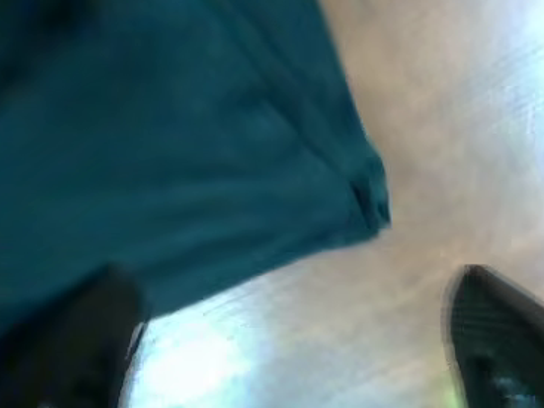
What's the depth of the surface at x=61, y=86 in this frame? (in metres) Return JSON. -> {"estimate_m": 0.202}
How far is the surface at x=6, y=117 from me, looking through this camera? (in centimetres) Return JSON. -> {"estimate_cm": 21.2}
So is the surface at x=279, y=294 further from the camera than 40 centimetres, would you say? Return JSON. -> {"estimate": false}
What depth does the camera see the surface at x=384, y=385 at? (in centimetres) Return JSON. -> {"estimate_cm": 27.9}
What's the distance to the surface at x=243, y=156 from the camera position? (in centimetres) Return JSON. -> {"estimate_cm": 20.9}
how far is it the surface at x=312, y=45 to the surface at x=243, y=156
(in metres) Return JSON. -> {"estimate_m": 0.055}
